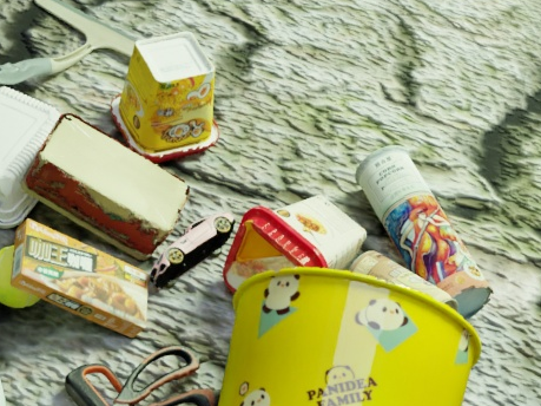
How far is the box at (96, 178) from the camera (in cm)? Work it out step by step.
Edge pixels: (40, 149), (173, 229)
Actual size parallel to the image plane ≈ 17.1 cm
Size in the image = √((173 - 40)² + (229 - 149)²) = 155 px
Focal length ≈ 1080 px
Depth = focal length · actual size / size in the image = 1080 · 17.1 / 155 = 119.1 cm
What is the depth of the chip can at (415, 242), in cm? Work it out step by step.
Edge pixels: (373, 152), (473, 316)
Actual size parallel to the image plane ≈ 21.9 cm
Size in the image = √((473 - 373)² + (316 - 152)²) = 192 px
Depth = focal length · actual size / size in the image = 1080 · 21.9 / 192 = 123.2 cm
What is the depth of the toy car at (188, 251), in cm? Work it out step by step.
Edge pixels: (149, 280), (233, 217)
Actual size parallel to the image plane ≈ 11.6 cm
Size in the image = √((233 - 149)² + (280 - 217)²) = 105 px
Depth = focal length · actual size / size in the image = 1080 · 11.6 / 105 = 119.3 cm
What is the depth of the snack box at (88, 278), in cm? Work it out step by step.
Edge pixels: (15, 249), (147, 309)
Actual size parallel to the image plane ≈ 15.0 cm
Size in the image = √((147 - 15)² + (309 - 249)²) = 145 px
Depth = focal length · actual size / size in the image = 1080 · 15.0 / 145 = 111.7 cm
